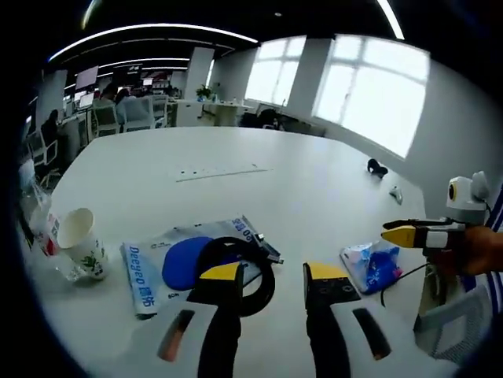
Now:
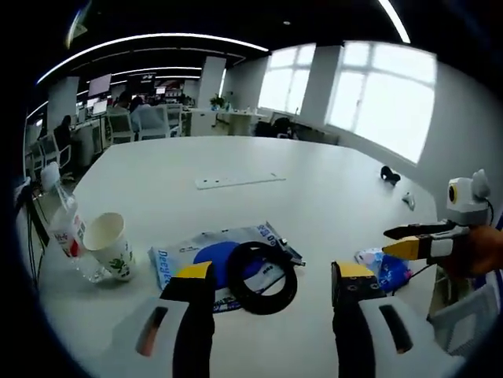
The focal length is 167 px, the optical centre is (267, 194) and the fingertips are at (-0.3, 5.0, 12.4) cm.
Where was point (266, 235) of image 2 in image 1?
[242, 230]
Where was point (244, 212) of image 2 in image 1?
[221, 204]
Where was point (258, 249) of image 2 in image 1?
[232, 245]
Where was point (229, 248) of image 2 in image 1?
[202, 243]
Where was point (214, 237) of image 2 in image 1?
[186, 232]
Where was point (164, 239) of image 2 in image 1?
[136, 234]
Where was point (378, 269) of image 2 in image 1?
[365, 268]
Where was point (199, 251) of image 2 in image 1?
[170, 247]
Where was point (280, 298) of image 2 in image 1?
[256, 298]
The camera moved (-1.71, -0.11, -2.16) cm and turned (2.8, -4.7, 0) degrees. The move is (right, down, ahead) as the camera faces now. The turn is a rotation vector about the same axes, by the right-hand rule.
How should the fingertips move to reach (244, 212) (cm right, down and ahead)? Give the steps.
In image 1: (221, 204)
Lens distortion: small
With the camera's turn undone = (221, 204) rotated by (-2.8, 4.7, 0) degrees = (235, 212)
Parallax in x = 235 - 244 = -9 px, too small to triangulate
Depth by eye ≈ 36.1 cm
Right of the camera = (x - centre x) · depth / focal length = (244 - 267) · 36.1 / 167 = -5.0 cm
Down from the camera = (y - centre y) · depth / focal length = (212 - 194) · 36.1 / 167 = 3.9 cm
From the fingertips = (right, down, depth) - fingertips = (-5.0, 3.9, 36.1) - (-0.3, 5.0, 12.4) = (-4.7, -1.1, 23.7) cm
Would the fingertips close on that exact spot? no
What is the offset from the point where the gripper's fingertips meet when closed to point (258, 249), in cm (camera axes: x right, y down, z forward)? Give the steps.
In image 1: (232, 245)
Lens distortion: too large to triangulate
Depth by eye ≈ 25.4 cm
Right of the camera ≈ -1.6 cm
Down from the camera ≈ 8.7 cm
From the fingertips = (right, down, depth) - fingertips = (-1.6, 8.7, 25.4) - (-0.3, 5.0, 12.4) = (-1.3, 3.7, 13.0) cm
Would the fingertips close on that exact spot? no
